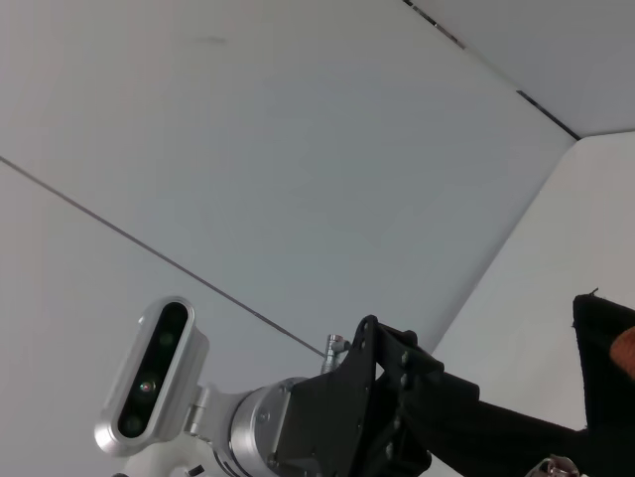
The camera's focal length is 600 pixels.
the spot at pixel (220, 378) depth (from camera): 730 millimeters
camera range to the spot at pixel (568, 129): 754 millimeters
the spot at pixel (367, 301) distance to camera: 753 millimeters
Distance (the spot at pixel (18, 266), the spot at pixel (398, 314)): 446 millimeters
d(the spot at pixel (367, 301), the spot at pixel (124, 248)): 297 millimeters
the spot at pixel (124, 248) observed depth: 690 millimeters
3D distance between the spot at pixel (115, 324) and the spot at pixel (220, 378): 139 millimeters
